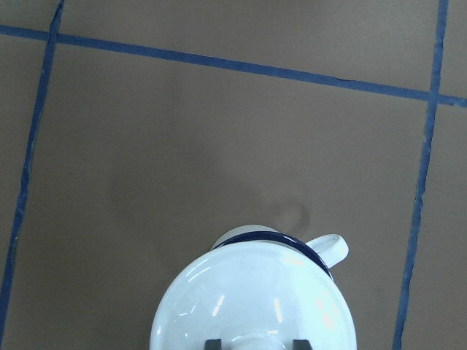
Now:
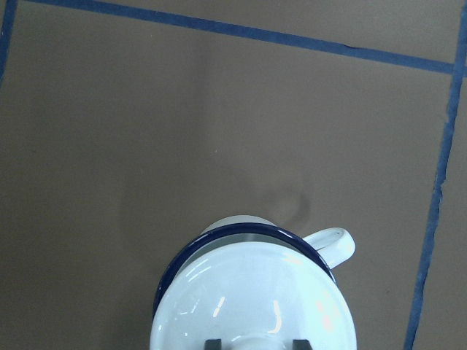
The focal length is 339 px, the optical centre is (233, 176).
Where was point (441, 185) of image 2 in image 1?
[422, 196]
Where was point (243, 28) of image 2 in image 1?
[249, 64]
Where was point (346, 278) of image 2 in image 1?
[342, 278]
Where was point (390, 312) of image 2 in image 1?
[381, 307]
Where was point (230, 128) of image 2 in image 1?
[239, 150]
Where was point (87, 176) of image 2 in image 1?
[116, 192]
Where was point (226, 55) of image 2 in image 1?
[235, 87]
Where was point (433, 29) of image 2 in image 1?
[410, 63]
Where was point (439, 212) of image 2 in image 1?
[421, 219]
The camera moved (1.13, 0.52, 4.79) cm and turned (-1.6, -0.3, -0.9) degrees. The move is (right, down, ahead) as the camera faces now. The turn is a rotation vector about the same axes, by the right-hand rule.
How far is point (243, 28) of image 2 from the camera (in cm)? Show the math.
In image 1: (249, 64)
Lens distortion: small
Without the rotation = (249, 64) rotated by (1.6, 0.3, 0.9) degrees = (253, 54)
Parallax in y = 54 − 28 = 26 px
Pixels from centre = 54 − 176 = -122 px
Depth = (focal length × move down − pixels from centre × move ahead) / parallax = (339 × 0.52 − (-122) × 4.79) / 26 = (176.28 − (-584.38)) / 26 = 760.66 / 26 = 29.3 cm
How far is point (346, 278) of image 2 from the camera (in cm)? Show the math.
In image 1: (342, 278)
Lens distortion: small
Without the rotation = (342, 278) rotated by (1.6, 0.3, 0.9) degrees = (342, 270)
Parallax in y = 270 − 278 = -8 px, too small to triangulate
Depth by eye ≈ 29.4 cm
